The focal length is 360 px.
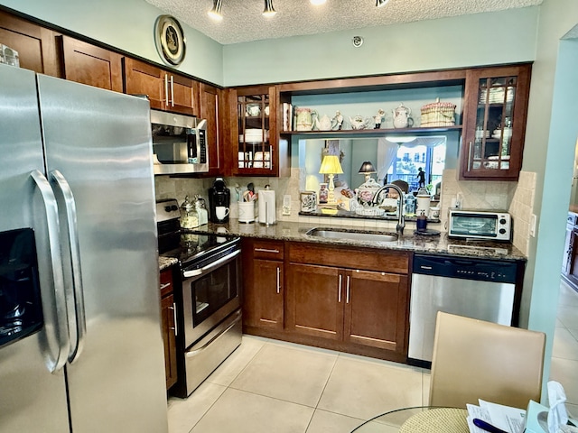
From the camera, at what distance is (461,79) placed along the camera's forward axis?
2.68 meters

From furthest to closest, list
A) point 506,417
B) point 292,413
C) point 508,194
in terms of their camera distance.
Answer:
point 508,194, point 292,413, point 506,417

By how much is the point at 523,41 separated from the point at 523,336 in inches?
82.5

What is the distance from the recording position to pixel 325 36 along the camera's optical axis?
2.91 meters

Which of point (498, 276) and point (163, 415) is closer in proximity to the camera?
point (163, 415)

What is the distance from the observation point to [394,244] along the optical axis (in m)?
2.59

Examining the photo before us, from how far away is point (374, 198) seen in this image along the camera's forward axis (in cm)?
317

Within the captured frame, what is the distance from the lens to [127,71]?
7.38 ft

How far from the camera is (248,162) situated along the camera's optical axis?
328 centimetres

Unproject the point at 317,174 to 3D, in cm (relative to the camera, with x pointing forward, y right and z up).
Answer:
(344, 27, 40)

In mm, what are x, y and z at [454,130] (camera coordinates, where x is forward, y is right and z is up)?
(2873, 1335, 695)

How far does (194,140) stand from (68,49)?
1.00 m

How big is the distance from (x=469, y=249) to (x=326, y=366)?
1.35 m

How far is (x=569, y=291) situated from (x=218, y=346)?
4.36m

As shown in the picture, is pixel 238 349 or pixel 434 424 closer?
pixel 434 424

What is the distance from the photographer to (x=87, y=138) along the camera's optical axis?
135cm

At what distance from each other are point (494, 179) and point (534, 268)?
2.54ft

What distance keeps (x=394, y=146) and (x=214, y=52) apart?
1.77 metres

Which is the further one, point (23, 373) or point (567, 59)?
point (567, 59)

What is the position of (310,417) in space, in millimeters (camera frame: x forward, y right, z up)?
(2182, 130, -1229)

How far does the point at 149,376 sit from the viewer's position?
1749mm

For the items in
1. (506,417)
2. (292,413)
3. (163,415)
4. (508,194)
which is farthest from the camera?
(508,194)

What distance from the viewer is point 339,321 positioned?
2.83m
